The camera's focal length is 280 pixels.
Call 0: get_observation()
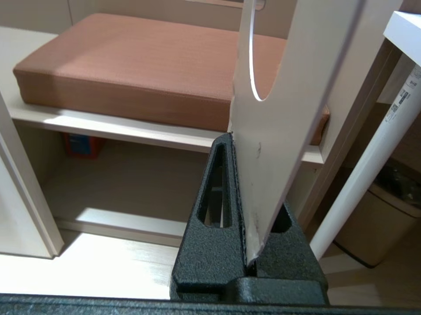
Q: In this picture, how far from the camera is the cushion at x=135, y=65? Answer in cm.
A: 64 cm
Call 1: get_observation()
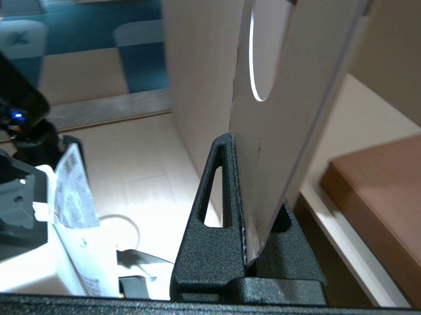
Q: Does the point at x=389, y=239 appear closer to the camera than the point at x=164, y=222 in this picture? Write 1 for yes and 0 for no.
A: 1
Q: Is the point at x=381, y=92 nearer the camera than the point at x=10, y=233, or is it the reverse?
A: the point at x=10, y=233
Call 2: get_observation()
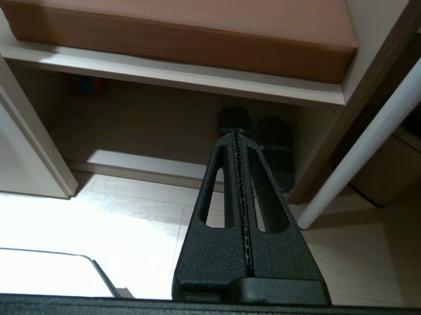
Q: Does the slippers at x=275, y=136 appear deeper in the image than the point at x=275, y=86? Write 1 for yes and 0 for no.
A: 1
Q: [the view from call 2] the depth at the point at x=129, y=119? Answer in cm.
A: 95 cm
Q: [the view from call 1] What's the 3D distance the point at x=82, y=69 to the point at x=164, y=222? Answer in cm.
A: 146 cm
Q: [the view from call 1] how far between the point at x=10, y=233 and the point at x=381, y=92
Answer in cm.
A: 112 cm
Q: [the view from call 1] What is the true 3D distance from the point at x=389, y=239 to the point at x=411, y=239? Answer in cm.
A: 3 cm
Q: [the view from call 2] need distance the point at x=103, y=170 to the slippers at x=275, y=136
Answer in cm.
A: 55 cm
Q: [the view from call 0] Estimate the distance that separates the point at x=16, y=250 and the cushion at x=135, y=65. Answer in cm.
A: 62 cm
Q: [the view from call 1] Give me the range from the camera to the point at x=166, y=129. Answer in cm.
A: 150 cm
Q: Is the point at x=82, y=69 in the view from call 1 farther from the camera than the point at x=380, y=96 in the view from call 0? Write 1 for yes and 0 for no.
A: 1
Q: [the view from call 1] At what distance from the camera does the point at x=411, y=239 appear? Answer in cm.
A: 51 cm
